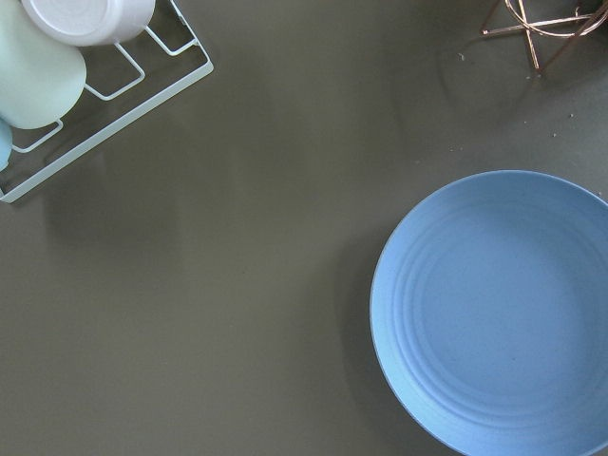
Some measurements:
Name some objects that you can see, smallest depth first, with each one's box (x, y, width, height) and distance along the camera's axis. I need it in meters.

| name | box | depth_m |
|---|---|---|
| white cup | [0, 0, 86, 129] | 0.299 |
| copper wire stand | [480, 0, 128, 74] | 0.323 |
| light blue cup | [0, 119, 12, 51] | 0.324 |
| blue plate | [370, 171, 238, 285] | 0.370 |
| white dish rack | [0, 0, 214, 203] | 0.415 |

